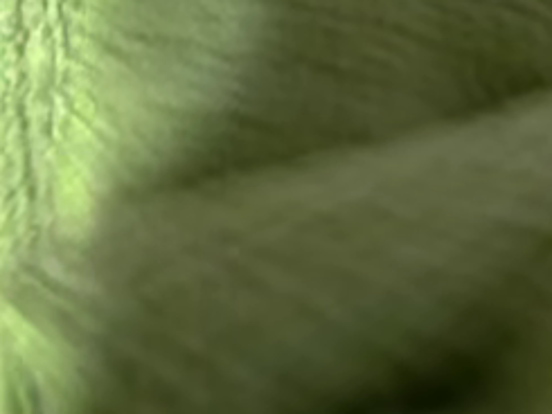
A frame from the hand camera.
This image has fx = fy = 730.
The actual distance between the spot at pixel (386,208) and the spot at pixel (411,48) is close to 4.5 centimeters.
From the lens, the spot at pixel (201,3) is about 17.9 centimeters away.
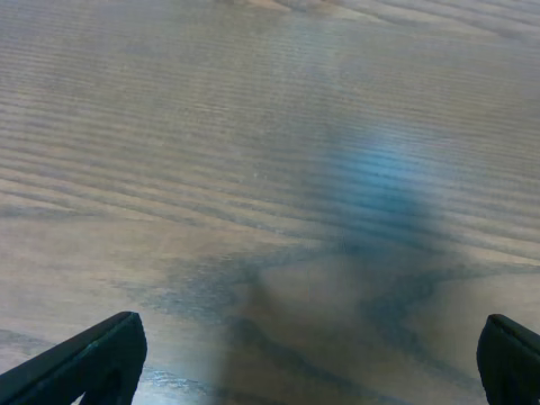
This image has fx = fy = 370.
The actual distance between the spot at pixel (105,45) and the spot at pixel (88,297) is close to 17.4 centimeters.
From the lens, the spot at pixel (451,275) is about 18.4 centimeters away.
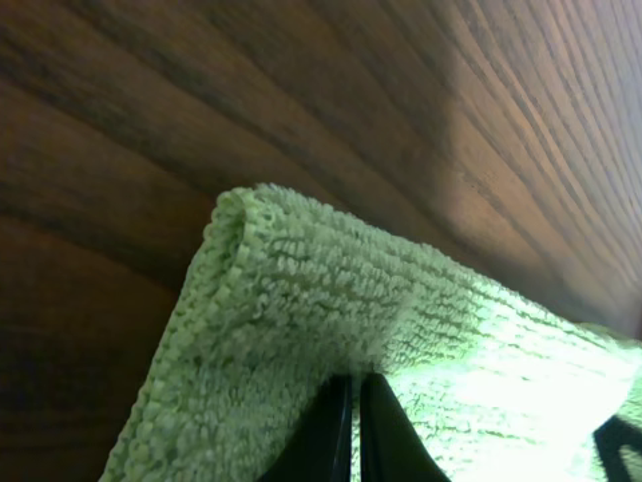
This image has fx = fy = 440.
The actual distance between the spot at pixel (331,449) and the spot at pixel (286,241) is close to 3.2 centimeters.
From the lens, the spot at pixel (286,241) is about 7.0 centimeters away.
